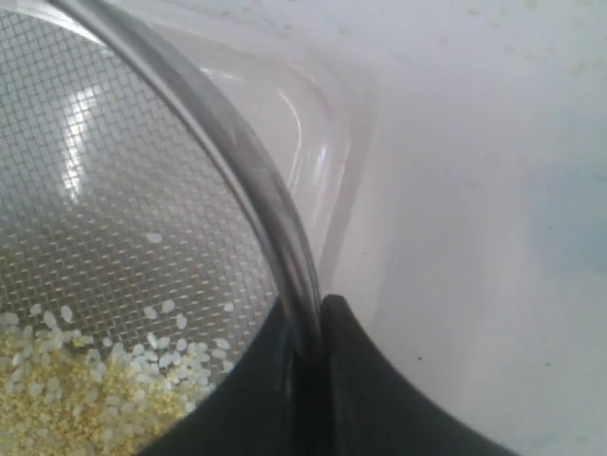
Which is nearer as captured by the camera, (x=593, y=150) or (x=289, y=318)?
(x=289, y=318)

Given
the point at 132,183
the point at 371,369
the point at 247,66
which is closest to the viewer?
the point at 371,369

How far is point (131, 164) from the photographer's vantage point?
0.432 feet

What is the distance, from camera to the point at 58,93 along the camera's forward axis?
0.429 ft

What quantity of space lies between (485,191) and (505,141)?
0.060 ft

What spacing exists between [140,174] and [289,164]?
5.5 centimetres

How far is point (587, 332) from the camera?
0.17 m

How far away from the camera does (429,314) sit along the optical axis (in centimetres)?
17.5

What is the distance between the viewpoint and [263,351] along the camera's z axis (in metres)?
0.09

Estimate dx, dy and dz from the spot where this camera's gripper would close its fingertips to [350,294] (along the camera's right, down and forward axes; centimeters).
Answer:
(1.7, -0.1, 5.7)

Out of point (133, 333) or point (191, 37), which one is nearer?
point (133, 333)

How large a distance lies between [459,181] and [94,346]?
0.429ft

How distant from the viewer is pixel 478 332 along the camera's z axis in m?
0.17

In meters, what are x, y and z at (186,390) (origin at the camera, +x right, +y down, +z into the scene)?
(-0.034, 0.054, 0.140)

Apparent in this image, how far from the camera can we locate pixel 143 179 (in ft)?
0.43

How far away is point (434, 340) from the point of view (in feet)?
0.58

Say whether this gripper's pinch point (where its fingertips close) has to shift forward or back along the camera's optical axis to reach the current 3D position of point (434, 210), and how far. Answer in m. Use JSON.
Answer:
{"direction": "forward", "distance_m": 0.048}

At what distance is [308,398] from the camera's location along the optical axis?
0.08m

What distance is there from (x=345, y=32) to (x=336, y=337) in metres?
0.11

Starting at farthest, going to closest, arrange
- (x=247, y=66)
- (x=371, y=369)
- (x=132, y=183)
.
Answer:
(x=247, y=66)
(x=132, y=183)
(x=371, y=369)

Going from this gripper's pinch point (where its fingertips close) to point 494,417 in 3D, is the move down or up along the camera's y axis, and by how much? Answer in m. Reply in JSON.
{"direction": "down", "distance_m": 0.045}

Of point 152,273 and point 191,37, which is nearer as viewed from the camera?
point 152,273

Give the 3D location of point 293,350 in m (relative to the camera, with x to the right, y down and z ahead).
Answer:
(-0.002, 0.027, 0.089)

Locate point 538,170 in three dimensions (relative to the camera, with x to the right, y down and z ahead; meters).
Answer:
(0.081, -0.013, 0.162)

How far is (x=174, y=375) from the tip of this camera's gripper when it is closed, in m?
0.05

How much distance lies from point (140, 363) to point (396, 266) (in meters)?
0.09
